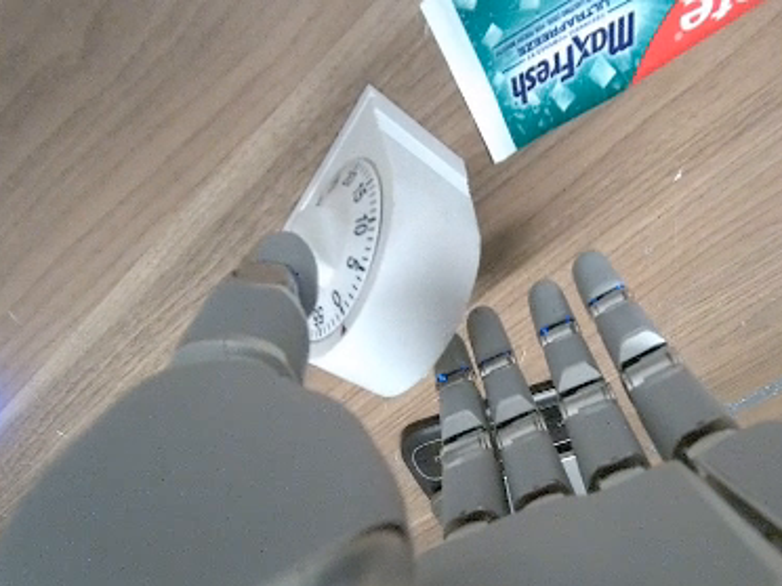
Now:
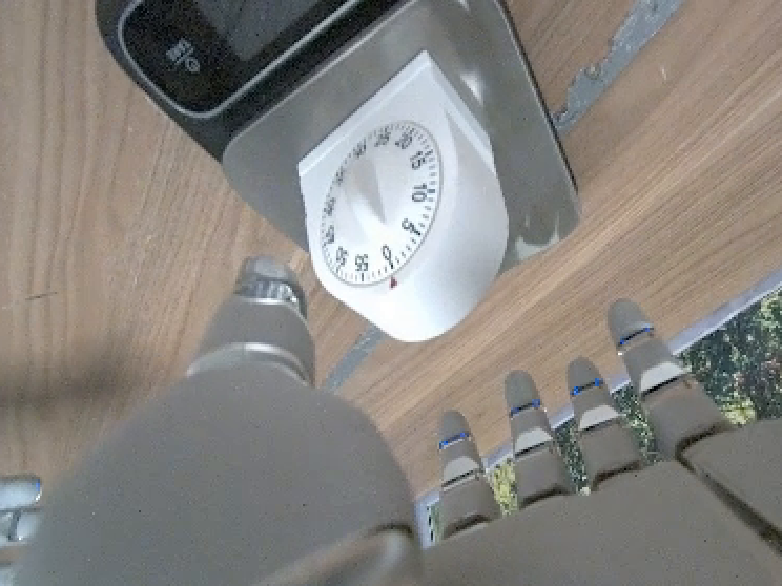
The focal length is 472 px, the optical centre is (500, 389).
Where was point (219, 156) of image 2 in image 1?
[430, 493]
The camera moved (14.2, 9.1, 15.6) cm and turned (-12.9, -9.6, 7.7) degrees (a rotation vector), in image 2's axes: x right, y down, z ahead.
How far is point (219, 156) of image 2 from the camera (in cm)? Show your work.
Match in image 1: (430, 493)
Lens distortion: small, but non-square pixels can throw off triangulation
Estimated depth ≈ 21.6 cm
